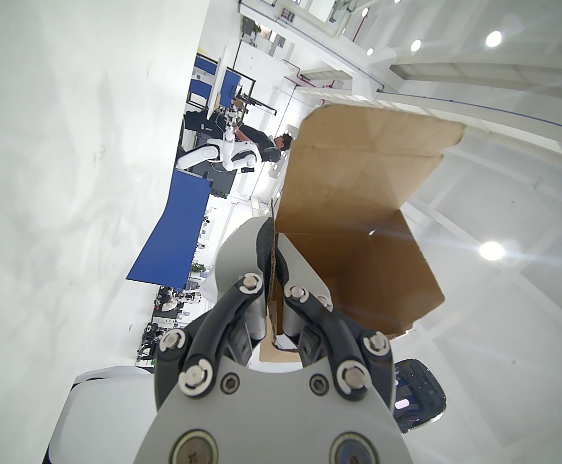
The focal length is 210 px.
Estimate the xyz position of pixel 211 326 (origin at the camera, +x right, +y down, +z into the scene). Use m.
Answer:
(-0.022, 0.031, 0.074)

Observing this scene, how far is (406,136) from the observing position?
0.120 m

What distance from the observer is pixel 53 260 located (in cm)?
17.0

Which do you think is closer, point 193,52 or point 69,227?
point 69,227

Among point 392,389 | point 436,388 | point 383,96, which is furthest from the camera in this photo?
point 383,96

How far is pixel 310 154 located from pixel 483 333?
5695mm

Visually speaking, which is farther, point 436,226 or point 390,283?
point 436,226

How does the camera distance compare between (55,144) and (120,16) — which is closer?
(55,144)

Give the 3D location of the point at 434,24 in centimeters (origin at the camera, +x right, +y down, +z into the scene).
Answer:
(386.0, -511.0, 444.1)

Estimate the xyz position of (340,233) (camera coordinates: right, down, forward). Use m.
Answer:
(0.063, -0.004, 0.199)

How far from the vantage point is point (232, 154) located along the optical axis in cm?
236.3

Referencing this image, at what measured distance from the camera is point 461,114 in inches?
157.51

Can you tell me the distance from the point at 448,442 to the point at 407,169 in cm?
666.2

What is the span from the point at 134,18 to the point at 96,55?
2.91 inches

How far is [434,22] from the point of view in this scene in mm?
4444

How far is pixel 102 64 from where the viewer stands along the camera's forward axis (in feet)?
0.523

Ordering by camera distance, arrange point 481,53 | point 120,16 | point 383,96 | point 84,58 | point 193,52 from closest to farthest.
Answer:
point 84,58, point 120,16, point 193,52, point 481,53, point 383,96

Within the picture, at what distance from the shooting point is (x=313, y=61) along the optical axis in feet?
22.034

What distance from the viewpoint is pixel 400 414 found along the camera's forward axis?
0.517 metres

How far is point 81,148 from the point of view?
0.170m

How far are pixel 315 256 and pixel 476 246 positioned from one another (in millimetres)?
5472

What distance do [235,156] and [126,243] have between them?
7.345 ft

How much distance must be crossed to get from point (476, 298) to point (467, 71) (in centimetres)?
477.4
